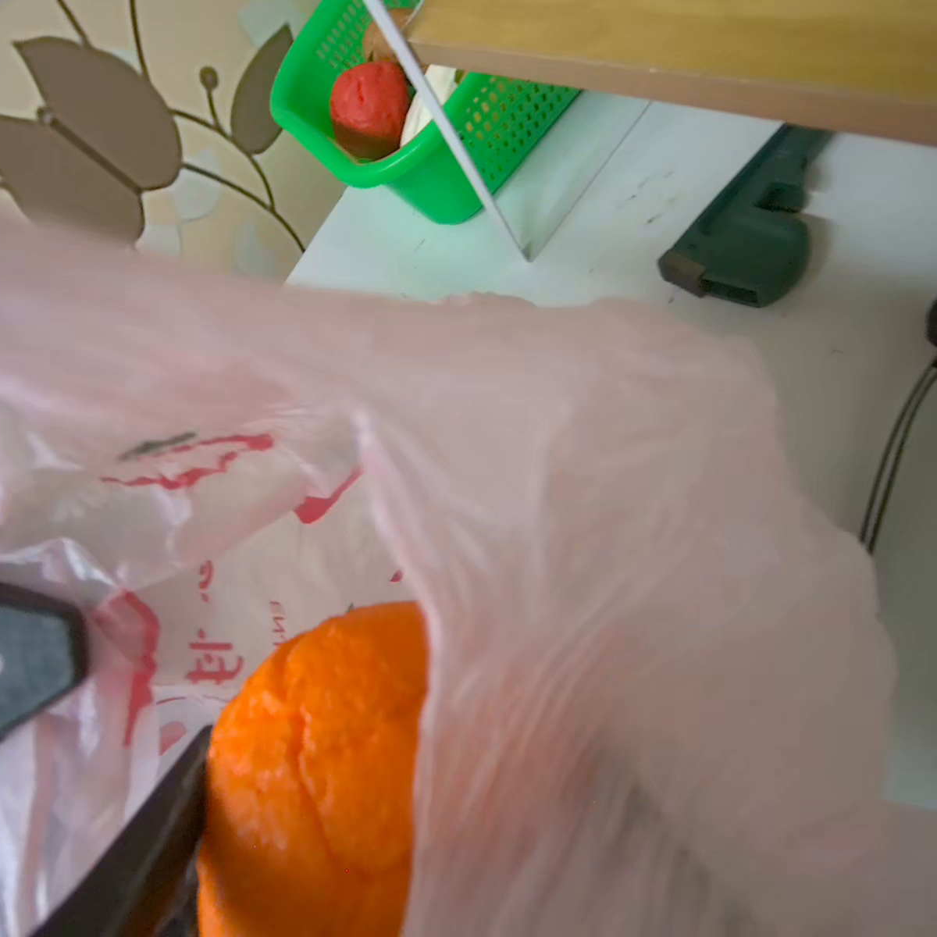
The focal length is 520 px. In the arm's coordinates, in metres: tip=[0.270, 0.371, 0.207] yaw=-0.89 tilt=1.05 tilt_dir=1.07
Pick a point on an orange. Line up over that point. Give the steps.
Orange: pixel (315, 754)
Going straight down, the gripper lands at: (388, 755)
Error right in the picture ~ 0.003 m
Error up in the picture ~ 0.000 m
Picture right, in the arm's axes = (cos(yaw), sin(yaw)) = (cos(-0.89), sin(-0.89)) = (0.629, -0.777)
Picture up, in the arm's axes = (-sin(yaw), cos(yaw)) = (0.777, 0.629)
Move = error right * picture right + error up * picture up = 0.003 * (0.629, -0.777) + 0.000 * (0.777, 0.629) = (0.002, -0.002) m
Goal = tip + move = (0.270, 0.371) + (0.002, -0.002) = (0.272, 0.369) m
Length of the move = sqrt(0.002**2 + (-0.002)**2) = 0.003 m
Lined up to begin with (within 0.02 m)? 0.003 < 0.02, so yes
